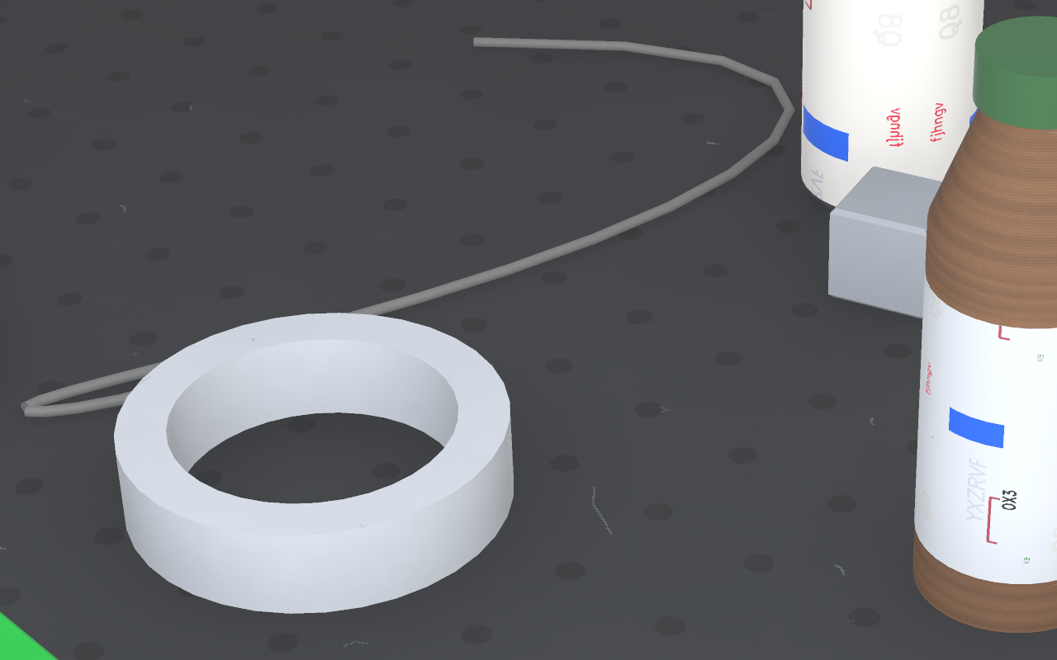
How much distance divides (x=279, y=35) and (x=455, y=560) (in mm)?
316

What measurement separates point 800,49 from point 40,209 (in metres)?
0.260

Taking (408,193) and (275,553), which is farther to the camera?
(408,193)

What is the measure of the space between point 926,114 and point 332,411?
0.650 ft

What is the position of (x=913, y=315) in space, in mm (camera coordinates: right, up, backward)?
(110, 4, -816)

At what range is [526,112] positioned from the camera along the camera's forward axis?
93.2 centimetres

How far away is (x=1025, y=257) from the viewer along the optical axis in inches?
25.20

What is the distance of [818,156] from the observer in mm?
860

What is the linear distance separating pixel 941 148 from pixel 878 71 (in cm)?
3.4

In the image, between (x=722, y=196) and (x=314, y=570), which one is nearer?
(x=314, y=570)

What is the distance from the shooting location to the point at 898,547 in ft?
2.382

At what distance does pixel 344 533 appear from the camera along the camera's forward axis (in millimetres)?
701

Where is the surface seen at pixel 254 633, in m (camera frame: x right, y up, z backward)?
(-0.068, -0.075, -0.707)

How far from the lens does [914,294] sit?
812 mm

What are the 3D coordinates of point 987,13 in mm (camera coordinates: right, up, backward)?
(157, 108, -980)

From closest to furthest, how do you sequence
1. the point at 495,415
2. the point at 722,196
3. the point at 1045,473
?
1. the point at 1045,473
2. the point at 495,415
3. the point at 722,196

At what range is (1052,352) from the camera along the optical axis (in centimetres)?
65.2

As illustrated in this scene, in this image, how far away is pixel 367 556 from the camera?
706 mm

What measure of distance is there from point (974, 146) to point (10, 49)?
0.444 metres

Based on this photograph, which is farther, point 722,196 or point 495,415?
point 722,196

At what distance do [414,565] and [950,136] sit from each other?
23.5 cm

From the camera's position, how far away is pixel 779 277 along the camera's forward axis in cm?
83.9

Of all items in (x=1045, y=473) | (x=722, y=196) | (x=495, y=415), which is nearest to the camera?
(x=1045, y=473)
